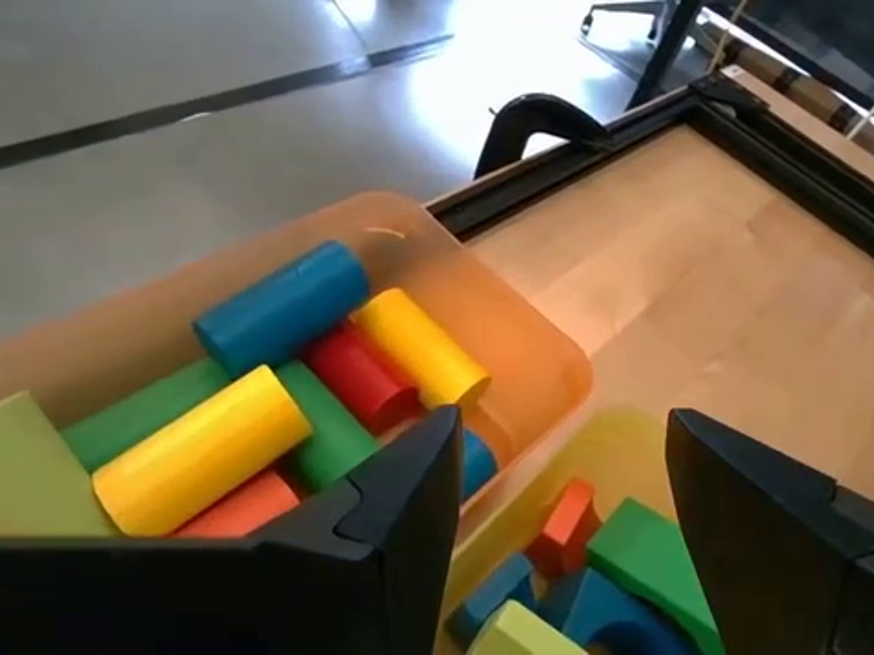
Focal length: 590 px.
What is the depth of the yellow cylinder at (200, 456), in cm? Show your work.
Physical size ≈ 2.8 cm
Opposite edges: (177, 420), (224, 493)
Size in the image = √((224 − 177)² + (493 − 420)²) = 87 px
Depth = focal length × physical size / size in the image = 590 × 2.8 / 87 = 19.0 cm
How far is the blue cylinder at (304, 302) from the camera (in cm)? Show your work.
Physical size ≈ 6.4 cm
Opposite edges: (212, 356), (363, 268)
Size in the image = √((363 − 212)² + (356 − 268)²) = 175 px
Depth = focal length × physical size / size in the image = 590 × 6.4 / 175 = 21.6 cm
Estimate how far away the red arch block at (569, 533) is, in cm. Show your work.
Physical size ≈ 3.5 cm
Opposite edges: (544, 576), (592, 497)
Size in the image = √((592 − 544)² + (576 − 497)²) = 92 px
Depth = focal length × physical size / size in the image = 590 × 3.5 / 92 = 22.4 cm
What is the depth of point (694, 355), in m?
0.341
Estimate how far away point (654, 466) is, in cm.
22.3
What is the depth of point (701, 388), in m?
0.327
